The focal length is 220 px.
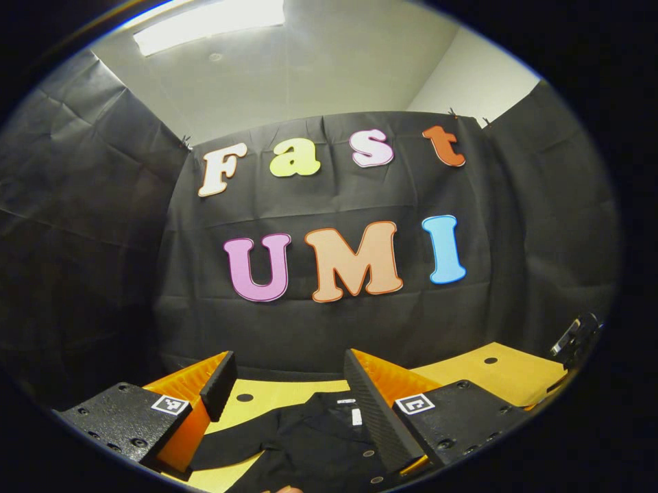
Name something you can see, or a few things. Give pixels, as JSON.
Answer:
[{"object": "table", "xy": [498, 373]}]

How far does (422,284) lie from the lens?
0.732 metres

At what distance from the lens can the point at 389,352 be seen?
698mm

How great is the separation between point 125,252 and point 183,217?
0.403 meters

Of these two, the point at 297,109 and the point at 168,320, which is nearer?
the point at 168,320

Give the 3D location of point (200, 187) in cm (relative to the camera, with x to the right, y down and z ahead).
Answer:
(-64.3, -34.9, 93.1)

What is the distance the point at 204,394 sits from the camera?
2.77 inches

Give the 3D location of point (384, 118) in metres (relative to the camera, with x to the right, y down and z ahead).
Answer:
(0.301, -0.695, 0.856)

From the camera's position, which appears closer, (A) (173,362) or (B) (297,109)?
(A) (173,362)

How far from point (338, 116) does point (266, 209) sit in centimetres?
65.3

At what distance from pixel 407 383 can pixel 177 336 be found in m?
1.010

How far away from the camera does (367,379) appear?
10.1cm

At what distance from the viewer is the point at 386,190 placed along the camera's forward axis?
788 mm

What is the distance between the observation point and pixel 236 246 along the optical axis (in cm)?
81.9

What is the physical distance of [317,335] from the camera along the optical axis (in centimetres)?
72.8

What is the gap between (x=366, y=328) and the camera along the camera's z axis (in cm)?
72.3

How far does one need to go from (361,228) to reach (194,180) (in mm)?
902

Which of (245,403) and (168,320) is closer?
(245,403)
